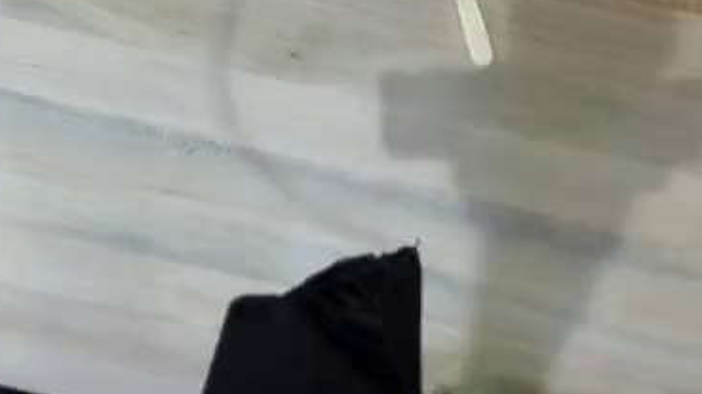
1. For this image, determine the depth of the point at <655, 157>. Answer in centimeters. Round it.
~41 centimeters
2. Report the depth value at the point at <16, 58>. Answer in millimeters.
~459 millimeters
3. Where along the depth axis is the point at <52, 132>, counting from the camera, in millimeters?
~470 millimeters
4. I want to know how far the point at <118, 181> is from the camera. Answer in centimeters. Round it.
~47 centimeters
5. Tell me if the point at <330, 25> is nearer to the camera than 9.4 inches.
No
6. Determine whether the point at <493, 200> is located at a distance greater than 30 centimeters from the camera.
Yes
